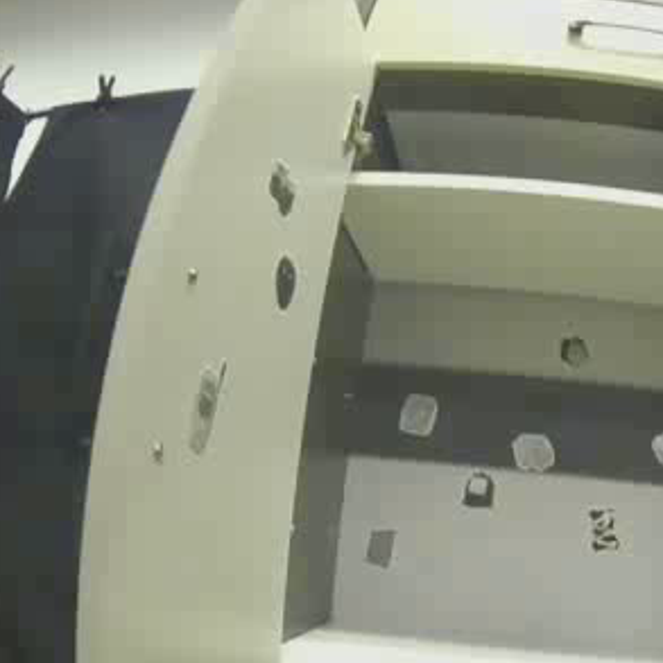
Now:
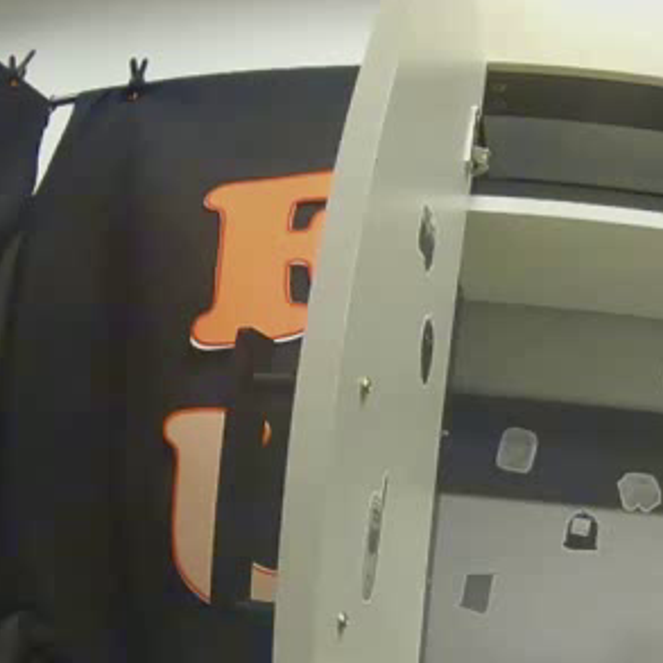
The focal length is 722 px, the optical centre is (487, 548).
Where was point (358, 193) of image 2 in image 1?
[197, 125]
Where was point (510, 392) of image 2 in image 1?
[413, 363]
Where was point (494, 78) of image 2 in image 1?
[382, 73]
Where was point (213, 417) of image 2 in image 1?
hidden
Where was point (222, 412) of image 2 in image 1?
hidden
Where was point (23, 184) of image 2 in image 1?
out of view
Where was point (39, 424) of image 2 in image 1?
out of view
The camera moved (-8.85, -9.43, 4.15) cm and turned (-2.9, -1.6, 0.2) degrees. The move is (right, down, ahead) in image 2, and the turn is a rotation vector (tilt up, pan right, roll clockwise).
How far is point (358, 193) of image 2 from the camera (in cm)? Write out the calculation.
Same point in image 1: (197, 125)
Lens distortion: too large to triangulate
Estimated depth ≈ 22.8 cm
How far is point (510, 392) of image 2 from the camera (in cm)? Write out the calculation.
Same point in image 1: (413, 363)
Lens distortion: too large to triangulate
Estimated depth ≈ 76.2 cm
